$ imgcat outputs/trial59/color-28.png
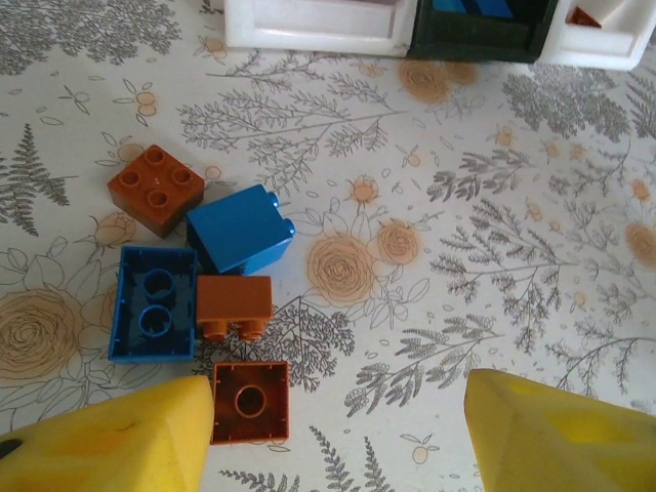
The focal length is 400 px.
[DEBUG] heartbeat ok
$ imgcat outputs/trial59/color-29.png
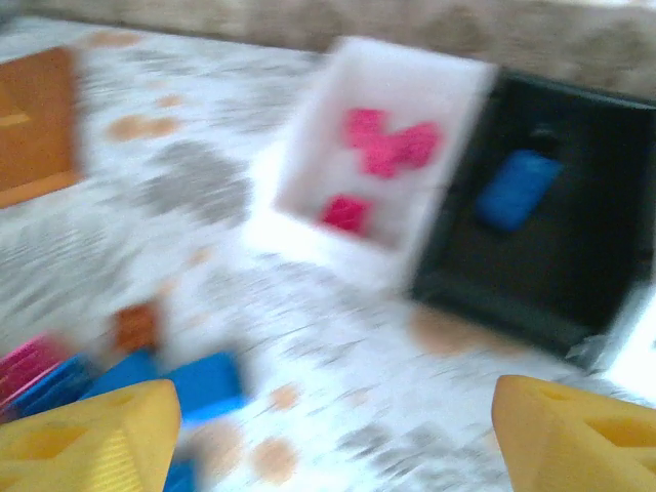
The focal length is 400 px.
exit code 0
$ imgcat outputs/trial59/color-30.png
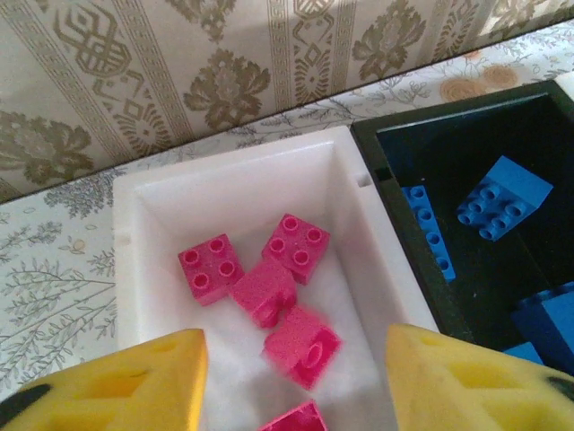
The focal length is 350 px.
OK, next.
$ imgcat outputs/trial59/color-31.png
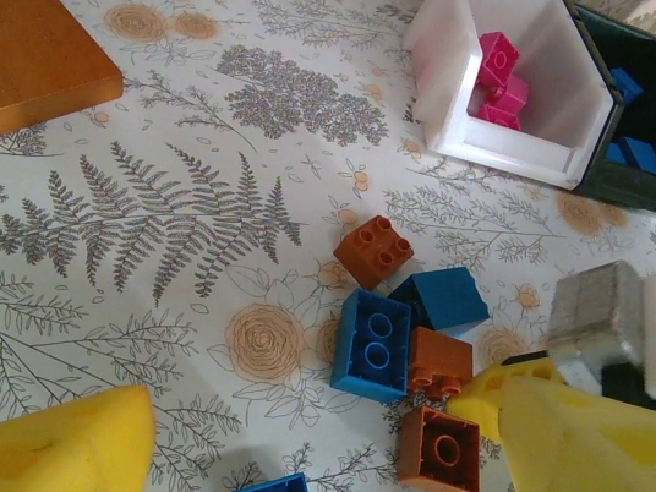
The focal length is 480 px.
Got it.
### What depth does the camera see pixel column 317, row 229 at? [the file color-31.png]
28.6 centimetres

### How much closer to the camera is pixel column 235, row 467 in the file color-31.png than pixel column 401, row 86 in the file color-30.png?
9.4 centimetres

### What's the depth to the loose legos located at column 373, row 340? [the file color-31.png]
23.9 centimetres

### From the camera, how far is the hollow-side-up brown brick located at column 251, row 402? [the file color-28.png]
16.7 centimetres

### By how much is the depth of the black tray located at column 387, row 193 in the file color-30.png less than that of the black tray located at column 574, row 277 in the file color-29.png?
12.6 centimetres

